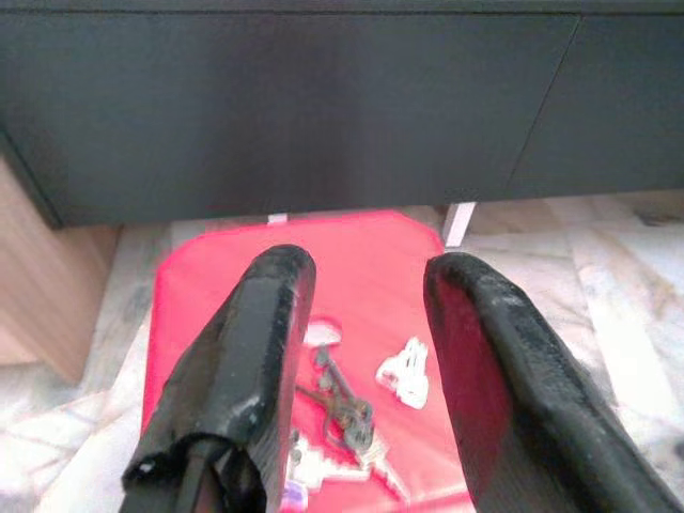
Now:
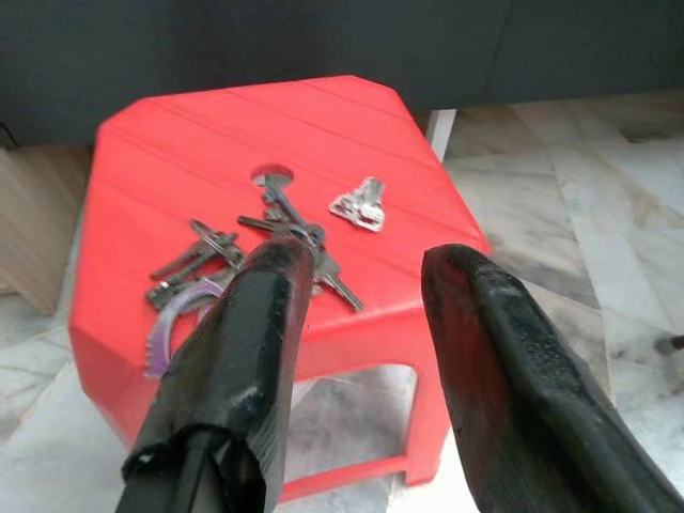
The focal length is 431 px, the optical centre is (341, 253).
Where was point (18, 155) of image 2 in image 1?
[61, 232]
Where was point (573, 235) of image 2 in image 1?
[590, 323]
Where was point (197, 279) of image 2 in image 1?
hidden
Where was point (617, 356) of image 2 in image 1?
hidden
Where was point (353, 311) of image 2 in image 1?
[400, 499]
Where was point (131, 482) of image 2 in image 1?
on the gripper
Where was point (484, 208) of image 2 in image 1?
hidden
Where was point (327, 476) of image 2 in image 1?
out of view
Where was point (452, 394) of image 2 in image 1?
on the gripper
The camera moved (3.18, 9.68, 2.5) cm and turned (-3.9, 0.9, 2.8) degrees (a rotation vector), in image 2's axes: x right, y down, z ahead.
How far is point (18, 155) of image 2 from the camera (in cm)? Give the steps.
In image 1: (61, 232)
Lens distortion: small
With the camera's turn undone = (61, 232) rotated by (3.9, -0.9, -2.8) degrees = (49, 216)
Disparity in y = 216 - 155 = 61 px
Pixels from centre = 216 - 253 = -37 px
Depth = (focal length * move down - pixels from centre * move ahead) / disparity = (431 * 9.68 - (-37) * 2.5) / 61 = (4172.08 - (-92.5)) / 61 = 4264.58 / 61 = 69.9 cm
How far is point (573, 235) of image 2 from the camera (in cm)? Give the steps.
In image 1: (590, 323)
Lens distortion: small
With the camera's turn undone = (590, 323) rotated by (3.9, -0.9, -2.8) degrees = (582, 281)
Disparity in y = 281 - 235 = 46 px
Pixels from centre = 281 - 253 = 28 px
Depth = (focal length * move down - pixels from centre * move ahead) / disparity = (431 * 9.68 - 28 * 2.5) / 46 = (4172.08 - 70) / 46 = 4102.08 / 46 = 89.2 cm
